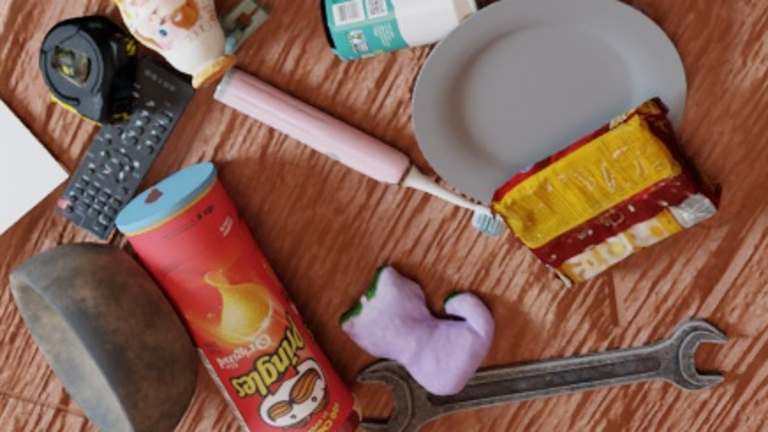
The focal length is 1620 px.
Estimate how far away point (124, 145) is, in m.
1.165
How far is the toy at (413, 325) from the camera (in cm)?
115.4
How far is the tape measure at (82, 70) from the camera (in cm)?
114.0
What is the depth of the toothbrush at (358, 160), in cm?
112.7
